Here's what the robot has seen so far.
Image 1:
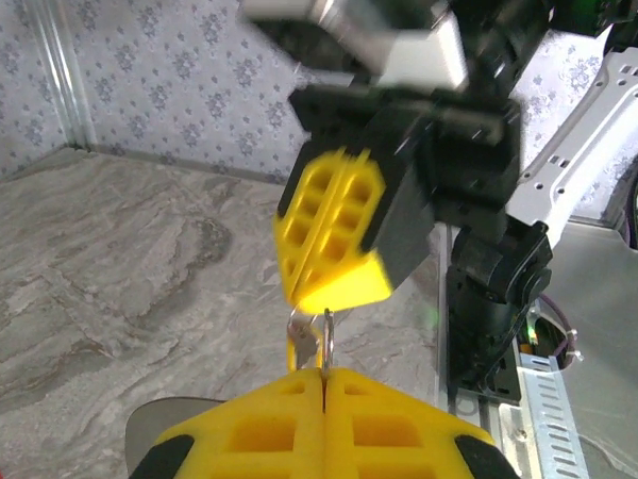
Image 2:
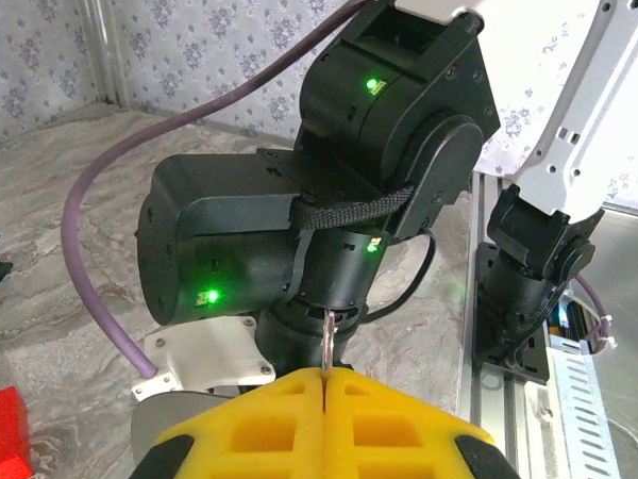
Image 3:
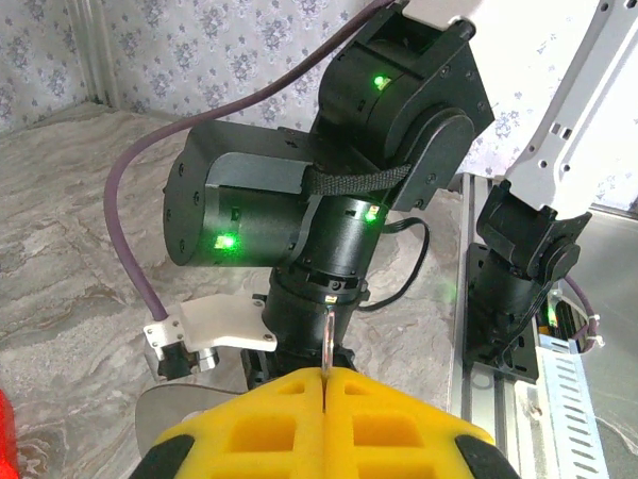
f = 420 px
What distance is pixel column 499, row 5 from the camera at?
19.1 cm.

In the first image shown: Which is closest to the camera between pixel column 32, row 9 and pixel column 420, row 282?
Pixel column 420, row 282.

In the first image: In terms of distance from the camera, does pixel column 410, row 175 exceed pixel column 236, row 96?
No.

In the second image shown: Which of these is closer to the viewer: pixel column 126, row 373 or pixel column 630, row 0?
Pixel column 630, row 0.

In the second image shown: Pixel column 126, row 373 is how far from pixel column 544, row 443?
36.0 cm.

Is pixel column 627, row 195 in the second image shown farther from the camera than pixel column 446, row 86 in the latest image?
Yes.

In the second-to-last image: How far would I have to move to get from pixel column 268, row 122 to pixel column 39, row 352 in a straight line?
56.2 cm.

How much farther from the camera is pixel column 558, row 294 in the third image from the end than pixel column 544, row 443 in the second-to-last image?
19.6 cm.

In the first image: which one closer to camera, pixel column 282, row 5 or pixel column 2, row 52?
Pixel column 282, row 5.

